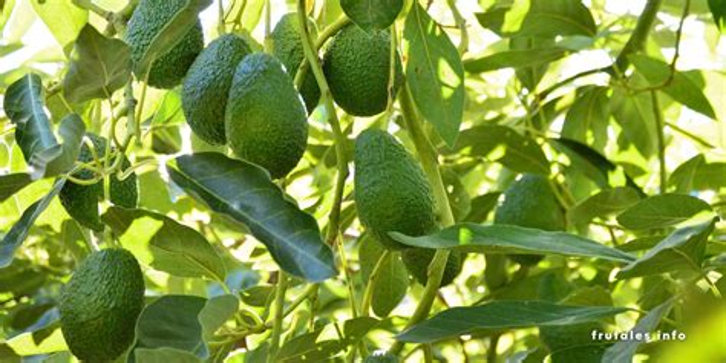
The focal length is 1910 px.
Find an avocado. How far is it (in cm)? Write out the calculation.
Pixel: (265, 115)
Edge pixels: (251, 54), (279, 176)
Apparent span = √((279 - 251)² + (176 - 54)²) = 125 px
Real span ≈ 9.7 cm
Depth = focal length · real span / apparent span = 1910 · 9.7 / 125 = 148.2 cm
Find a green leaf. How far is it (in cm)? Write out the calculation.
Pixel: (513, 242)
Edge pixels: (391, 233), (633, 258)
Apparent span = √((633 - 391)² + (258 - 233)²) = 243 px
Real span ≈ 18.1 cm
Depth = focal length · real span / apparent span = 1910 · 18.1 / 243 = 142.3 cm
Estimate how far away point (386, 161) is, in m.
1.51
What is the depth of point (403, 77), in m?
1.60
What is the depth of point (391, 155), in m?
1.52
